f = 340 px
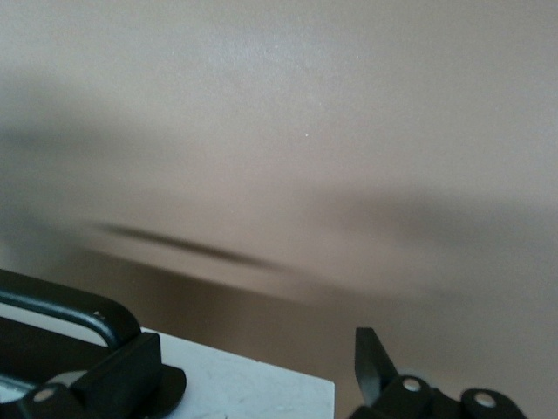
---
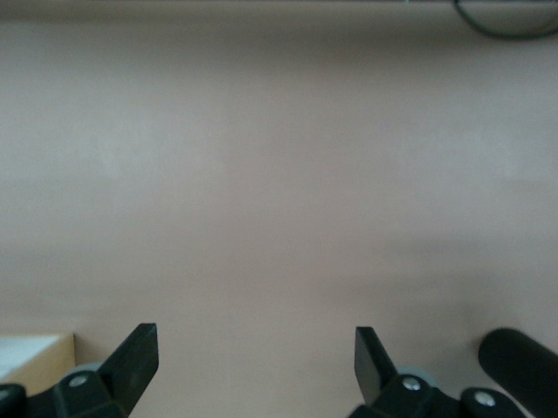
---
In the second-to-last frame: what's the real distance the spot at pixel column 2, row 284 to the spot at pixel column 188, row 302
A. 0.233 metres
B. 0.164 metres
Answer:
B
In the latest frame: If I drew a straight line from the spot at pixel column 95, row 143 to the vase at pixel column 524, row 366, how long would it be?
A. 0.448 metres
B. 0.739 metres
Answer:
B
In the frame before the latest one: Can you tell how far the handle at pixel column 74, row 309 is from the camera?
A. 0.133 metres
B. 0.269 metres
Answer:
A
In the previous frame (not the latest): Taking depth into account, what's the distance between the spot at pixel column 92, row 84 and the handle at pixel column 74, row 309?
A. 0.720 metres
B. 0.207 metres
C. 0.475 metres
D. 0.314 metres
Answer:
B
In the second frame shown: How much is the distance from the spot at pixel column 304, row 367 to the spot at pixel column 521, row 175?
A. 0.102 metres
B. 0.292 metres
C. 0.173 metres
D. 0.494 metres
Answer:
D
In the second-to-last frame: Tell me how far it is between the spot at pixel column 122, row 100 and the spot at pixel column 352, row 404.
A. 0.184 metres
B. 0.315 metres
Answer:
B
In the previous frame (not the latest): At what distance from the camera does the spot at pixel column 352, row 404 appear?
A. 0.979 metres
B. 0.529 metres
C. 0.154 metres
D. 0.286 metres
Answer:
D
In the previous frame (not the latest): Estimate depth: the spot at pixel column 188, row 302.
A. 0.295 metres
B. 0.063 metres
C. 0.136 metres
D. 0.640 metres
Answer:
A
